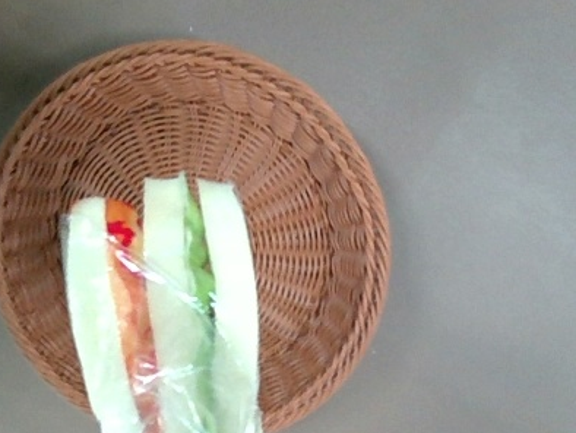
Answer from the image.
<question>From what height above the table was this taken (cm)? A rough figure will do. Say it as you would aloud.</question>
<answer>forty-four centimetres</answer>
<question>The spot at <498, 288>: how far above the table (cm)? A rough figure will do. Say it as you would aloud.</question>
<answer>zero centimetres</answer>
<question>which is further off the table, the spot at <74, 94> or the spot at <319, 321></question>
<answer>the spot at <74, 94></answer>
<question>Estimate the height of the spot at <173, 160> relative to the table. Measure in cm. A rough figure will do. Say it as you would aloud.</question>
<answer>two centimetres</answer>
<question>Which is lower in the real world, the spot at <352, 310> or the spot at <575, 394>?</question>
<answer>the spot at <575, 394></answer>
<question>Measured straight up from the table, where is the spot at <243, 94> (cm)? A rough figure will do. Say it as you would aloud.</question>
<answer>four centimetres</answer>
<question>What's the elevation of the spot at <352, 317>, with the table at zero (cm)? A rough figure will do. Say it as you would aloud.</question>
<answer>five centimetres</answer>
